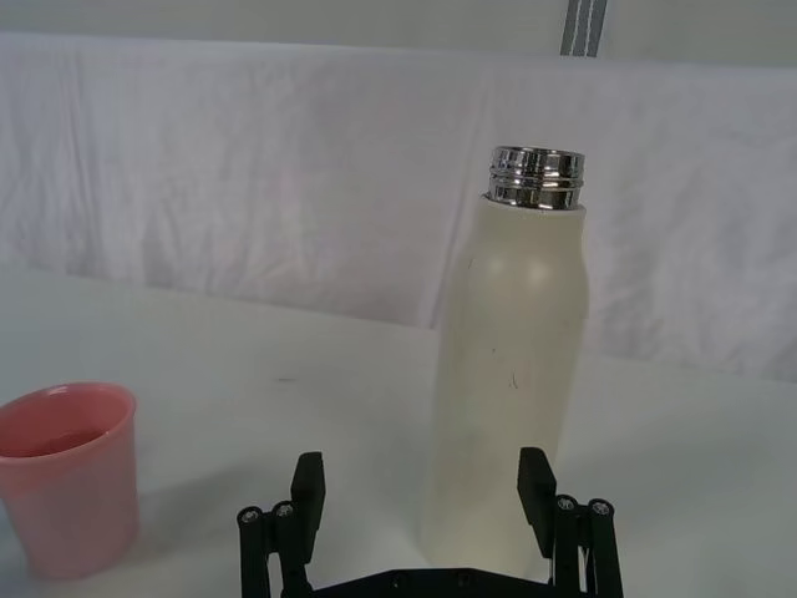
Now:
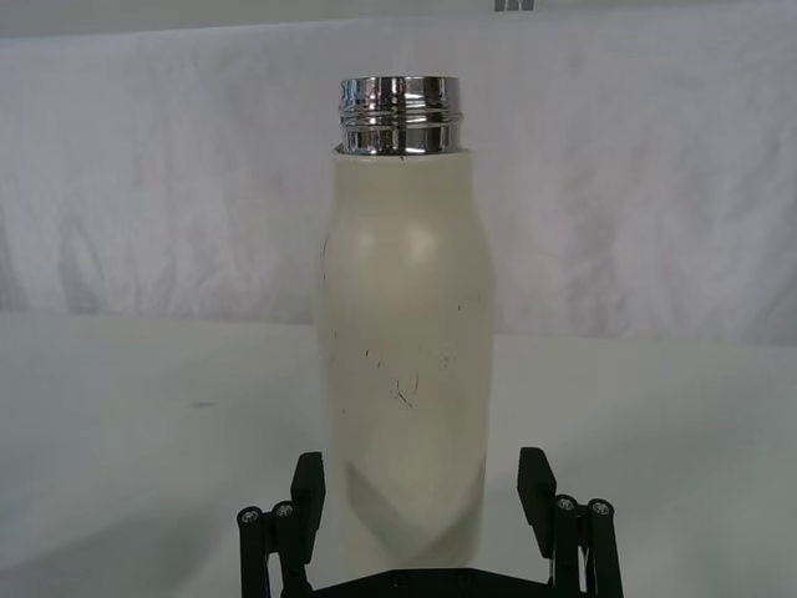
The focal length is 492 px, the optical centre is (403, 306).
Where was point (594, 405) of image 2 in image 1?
[627, 417]
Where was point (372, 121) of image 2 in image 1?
[517, 181]
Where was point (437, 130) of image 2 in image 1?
[564, 193]
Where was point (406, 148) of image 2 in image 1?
[539, 204]
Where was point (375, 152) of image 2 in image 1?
[515, 204]
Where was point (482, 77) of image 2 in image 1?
[551, 114]
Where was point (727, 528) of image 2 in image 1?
[739, 528]
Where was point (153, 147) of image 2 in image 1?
[244, 146]
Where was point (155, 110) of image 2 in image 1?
[250, 113]
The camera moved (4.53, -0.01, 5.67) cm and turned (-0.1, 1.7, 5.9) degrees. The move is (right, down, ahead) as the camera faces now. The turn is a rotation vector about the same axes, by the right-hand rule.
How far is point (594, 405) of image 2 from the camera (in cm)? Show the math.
In image 1: (627, 417)
Lens distortion: small
With the camera's turn undone = (627, 417) rotated by (0.1, -1.7, -5.9) degrees = (620, 392)
Shift in x = 620 - 594 = 26 px
Pixels from centre = 620 - 403 = 217 px
Depth = (focal length · move right - pixels from centre · move ahead) / shift = (492 · 4.53 - 217 · 5.67) / 26 = (2228.76 - 1230.39) / 26 = 998.37 / 26 = 38.4 cm
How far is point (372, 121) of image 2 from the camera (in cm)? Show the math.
In image 1: (517, 181)
Lens distortion: small
With the camera's turn undone = (517, 181) rotated by (0.1, -1.7, -5.9) degrees = (488, 171)
Shift in x = 488 - 372 = 116 px
Pixels from centre = 488 - 403 = 85 px
Depth = (focal length · move right - pixels from centre · move ahead) / shift = (492 · 4.53 - 85 · 5.67) / 116 = (2228.76 - 481.95) / 116 = 1746.81 / 116 = 15.1 cm
